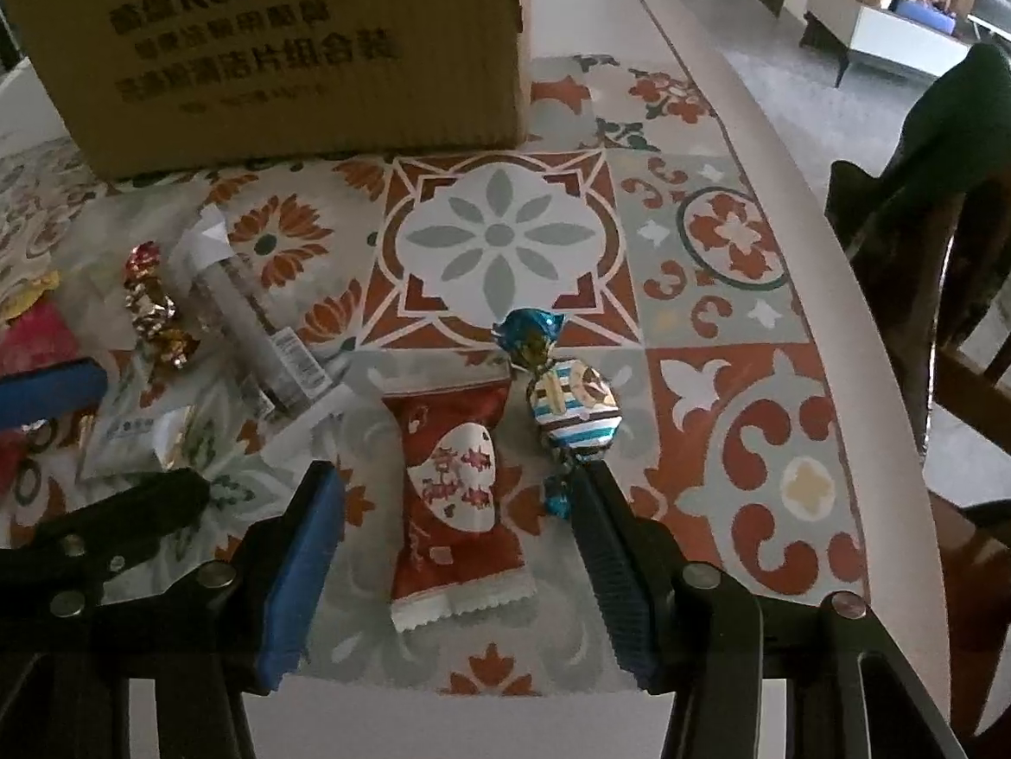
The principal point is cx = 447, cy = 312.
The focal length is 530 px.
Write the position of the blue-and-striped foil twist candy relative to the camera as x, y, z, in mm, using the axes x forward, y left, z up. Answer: (132, -27, -19)
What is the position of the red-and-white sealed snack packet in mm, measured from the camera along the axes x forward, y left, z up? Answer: (119, 0, -38)
